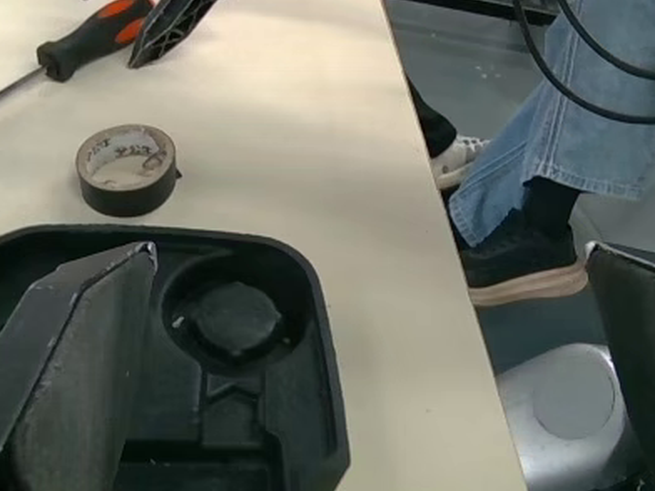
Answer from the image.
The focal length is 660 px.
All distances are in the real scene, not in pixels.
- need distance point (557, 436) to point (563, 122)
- about 72.3 centimetres
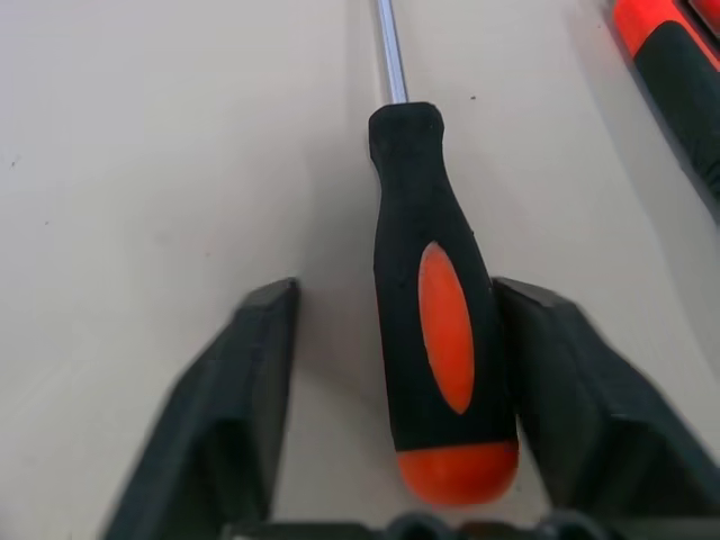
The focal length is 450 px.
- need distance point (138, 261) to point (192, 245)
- about 1.3 centimetres
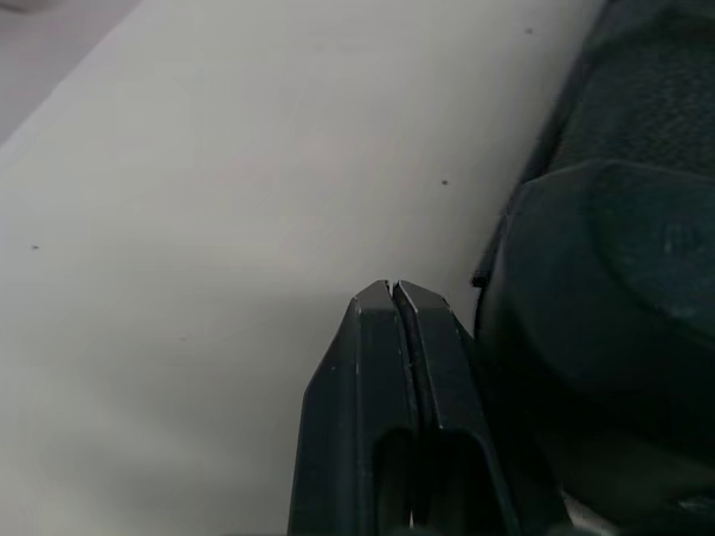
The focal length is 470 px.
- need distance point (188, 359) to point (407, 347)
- about 6.7 centimetres
